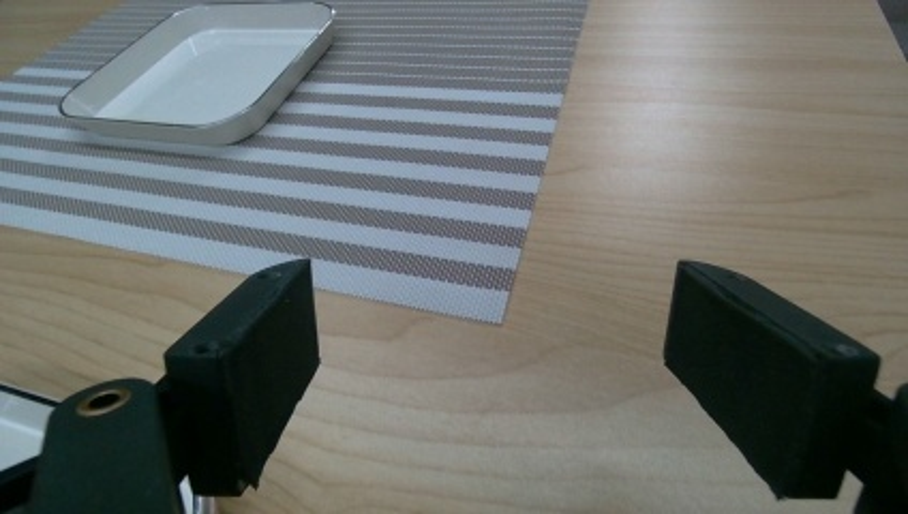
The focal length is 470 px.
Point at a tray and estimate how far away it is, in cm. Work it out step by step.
Pixel: (200, 80)
Edge pixels: (87, 78), (306, 72)
Size in pixels = sqrt((306 - 87)^2 + (78 - 72)^2) = 219 px
Physical size: about 15.4 cm
Depth = focal length * physical size / size in pixels = 470 * 15.4 / 219 = 33.1 cm
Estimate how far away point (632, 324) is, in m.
0.169
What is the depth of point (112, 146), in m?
0.292
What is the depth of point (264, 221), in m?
0.230
